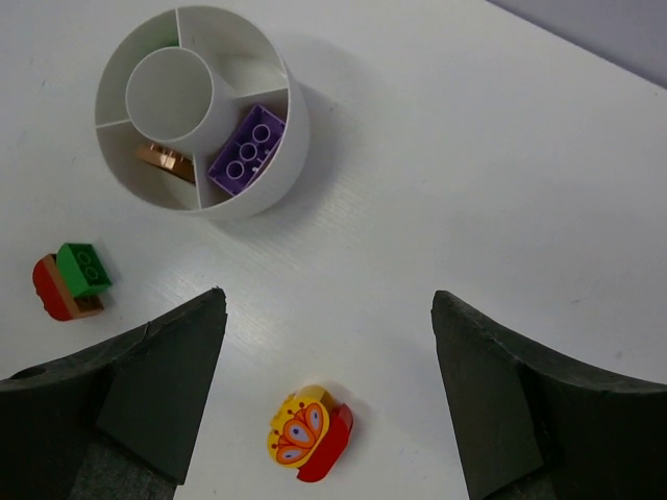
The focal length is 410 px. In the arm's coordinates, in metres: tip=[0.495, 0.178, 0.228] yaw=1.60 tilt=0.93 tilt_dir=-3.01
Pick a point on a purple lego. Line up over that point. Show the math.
Purple lego: pixel (246, 153)
Going straight down, the gripper lands at: (372, 281)
Error right in the picture ≈ -0.085 m
Error up in the picture ≈ 0.094 m
Picture right, in the arm's axes = (cos(yaw), sin(yaw)) = (cos(1.60), sin(1.60)) = (-0.029, 1.000)
Picture up, in the arm's axes = (-sin(yaw), cos(yaw)) = (-1.000, -0.029)
Move = error right × picture right + error up × picture up = -0.085 × (-0.029, 1.000) + 0.094 × (-1.000, -0.029) = (-0.092, -0.088) m
Target = tip + move = (0.495, 0.178) + (-0.092, -0.088) = (0.403, 0.090) m
Distance to move = √((-0.092)² + (-0.088)²) = 0.127 m
Lined up before the move (within 0.02 m)? 0.127 ≥ 0.02, so no
